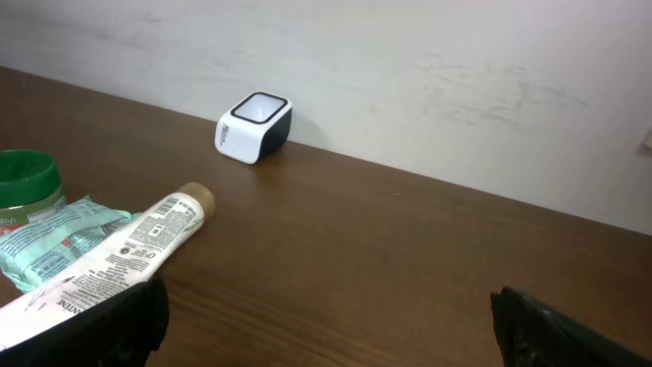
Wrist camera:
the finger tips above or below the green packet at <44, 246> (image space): below
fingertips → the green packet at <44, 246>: 29 cm
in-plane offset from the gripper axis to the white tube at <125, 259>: 17 cm to the left, 11 cm down
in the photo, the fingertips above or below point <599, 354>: above
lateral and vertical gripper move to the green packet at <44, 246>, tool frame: 23 cm to the left, 9 cm down
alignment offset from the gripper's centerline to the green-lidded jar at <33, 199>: 25 cm to the left, 6 cm down
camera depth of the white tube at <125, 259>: 28 cm
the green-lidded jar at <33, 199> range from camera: 28 cm
